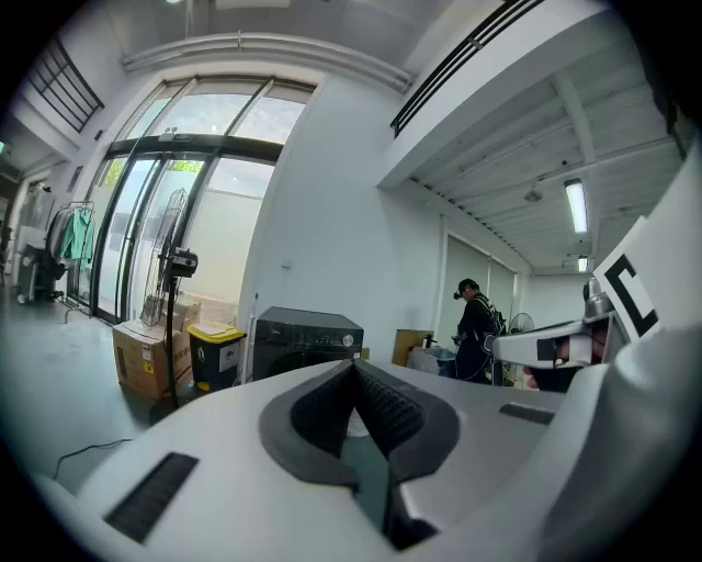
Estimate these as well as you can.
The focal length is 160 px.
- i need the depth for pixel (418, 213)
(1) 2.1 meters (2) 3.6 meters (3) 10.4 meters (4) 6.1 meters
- 1
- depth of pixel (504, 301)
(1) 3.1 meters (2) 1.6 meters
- 1
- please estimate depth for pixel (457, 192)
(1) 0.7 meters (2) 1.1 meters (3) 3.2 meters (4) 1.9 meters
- 4
